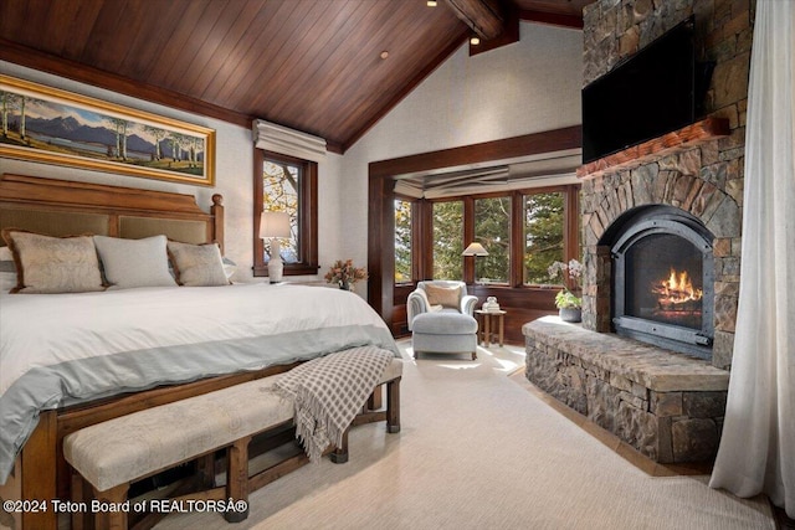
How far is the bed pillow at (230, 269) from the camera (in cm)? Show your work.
Edges: (225, 256), (231, 282)
True span ≈ 23.7 cm
Span in pixels = sqrt((231 - 225)^2 + (282 - 256)^2) = 27 px
Focal length ≈ 450 px
Depth = focal length * true span / span in pixels = 450 * 23.7 / 27 = 395.0 cm
